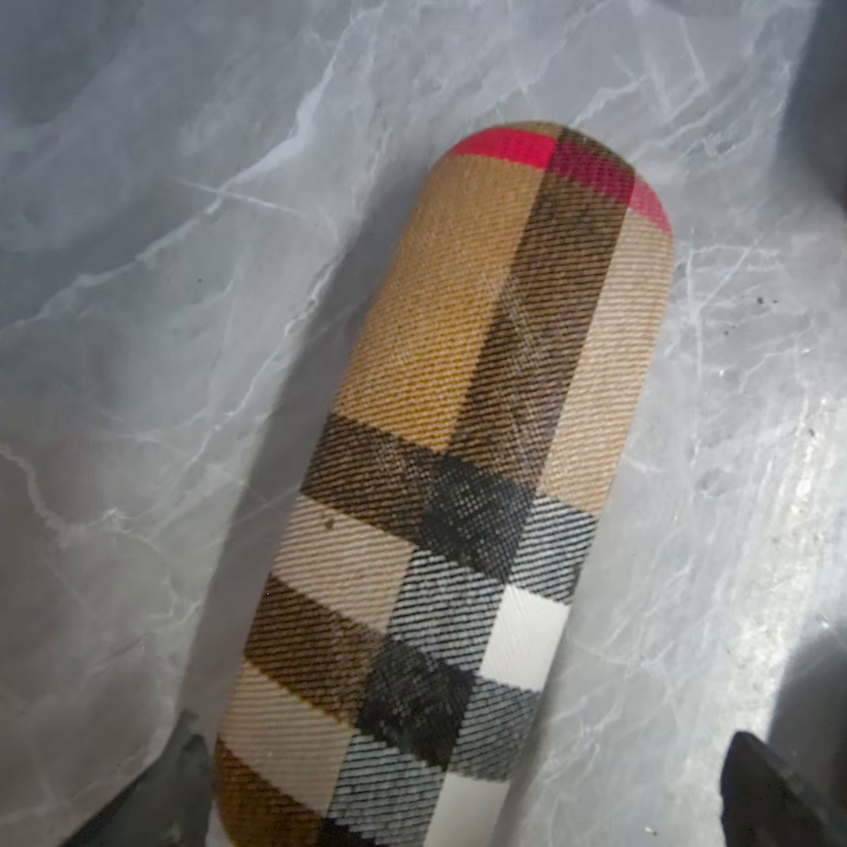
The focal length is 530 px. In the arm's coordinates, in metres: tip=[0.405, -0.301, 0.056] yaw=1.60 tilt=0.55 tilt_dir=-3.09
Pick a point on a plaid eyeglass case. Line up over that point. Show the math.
Plaid eyeglass case: at (416, 598)
Going straight down, the gripper lands at: (473, 760)
Error right in the image ~ -0.010 m
Error up in the image ~ 0.027 m
Image right, in the arm's axes = (cos(yaw), sin(yaw)) = (cos(1.60), sin(1.60)) = (-0.029, 1.000)
Image up, in the arm's axes = (-sin(yaw), cos(yaw)) = (-1.000, -0.029)
Move = error right * image right + error up * image up = -0.010 * (-0.029, 1.000) + 0.027 * (-1.000, -0.029) = (-0.027, -0.011) m
Goal = tip + move = (0.405, -0.301) + (-0.027, -0.011) = (0.378, -0.312) m
Distance to move = sqrt((-0.027)**2 + (-0.011)**2) = 0.029 m
Lined up before the move (within 0.02 m)? 0.029 >= 0.02, so no
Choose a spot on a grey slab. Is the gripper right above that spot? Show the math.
Grey slab: at (59, 260)
Going straight down, the gripper lands at: (473, 760)
Error right in the image ~ -0.109 m
Error up in the image ~ 0.104 m
Image right, in the arm's axes = (cos(yaw), sin(yaw)) = (cos(1.60), sin(1.60)) = (-0.029, 1.000)
Image up, in the arm's axes = (-sin(yaw), cos(yaw)) = (-1.000, -0.029)
Move = error right * image right + error up * image up = -0.109 * (-0.029, 1.000) + 0.104 * (-1.000, -0.029) = (-0.101, -0.112) m
Goal = tip + move = (0.405, -0.301) + (-0.101, -0.112) = (0.304, -0.413) m
Distance to move = sqrt((-0.101)**2 + (-0.112)**2) = 0.151 m
Lined up (within 0.02 m)? 0.151 >= 0.02, so no
